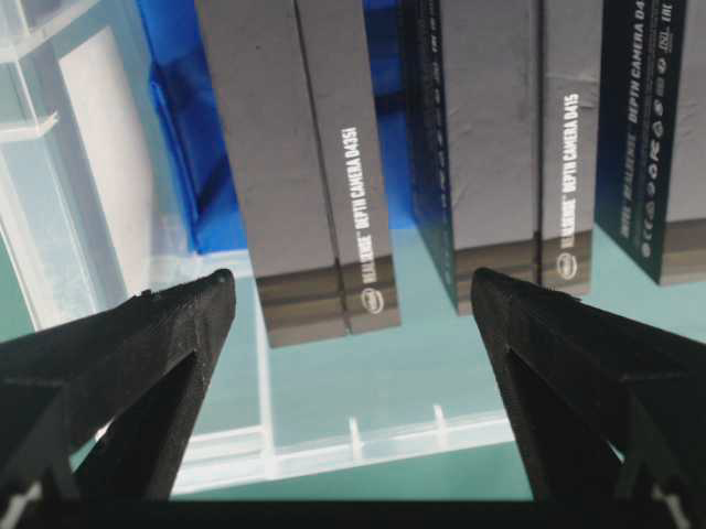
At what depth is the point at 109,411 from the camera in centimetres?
10.2

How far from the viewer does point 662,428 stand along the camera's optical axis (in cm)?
8.6

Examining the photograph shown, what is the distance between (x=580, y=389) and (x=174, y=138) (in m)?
0.233

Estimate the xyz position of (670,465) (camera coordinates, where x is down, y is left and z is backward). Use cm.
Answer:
(2.6, -4.1, -8.7)

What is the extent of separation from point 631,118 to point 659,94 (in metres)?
0.023

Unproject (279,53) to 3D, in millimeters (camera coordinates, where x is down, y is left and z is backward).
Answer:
(-67, 20, -227)

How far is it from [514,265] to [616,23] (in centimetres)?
10.8

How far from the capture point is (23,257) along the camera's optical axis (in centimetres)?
20.0

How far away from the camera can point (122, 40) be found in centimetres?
25.9

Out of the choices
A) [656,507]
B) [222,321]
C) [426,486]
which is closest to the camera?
[656,507]

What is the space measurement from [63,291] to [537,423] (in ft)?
0.463

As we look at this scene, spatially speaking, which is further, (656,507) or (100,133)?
(100,133)

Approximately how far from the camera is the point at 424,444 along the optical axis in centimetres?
24.6

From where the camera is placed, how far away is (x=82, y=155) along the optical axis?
209mm

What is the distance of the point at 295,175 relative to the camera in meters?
0.247

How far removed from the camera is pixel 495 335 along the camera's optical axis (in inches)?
5.81

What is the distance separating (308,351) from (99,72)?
138 mm

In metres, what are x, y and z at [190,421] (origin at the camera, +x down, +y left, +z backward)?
(0.032, 0.030, -0.140)

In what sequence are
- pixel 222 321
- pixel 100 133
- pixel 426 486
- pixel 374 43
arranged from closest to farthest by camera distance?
1. pixel 222 321
2. pixel 100 133
3. pixel 374 43
4. pixel 426 486

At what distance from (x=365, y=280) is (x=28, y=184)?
0.416 ft

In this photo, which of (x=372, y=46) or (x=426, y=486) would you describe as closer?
(x=372, y=46)

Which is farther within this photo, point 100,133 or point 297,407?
point 297,407

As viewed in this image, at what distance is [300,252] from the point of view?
0.857 feet
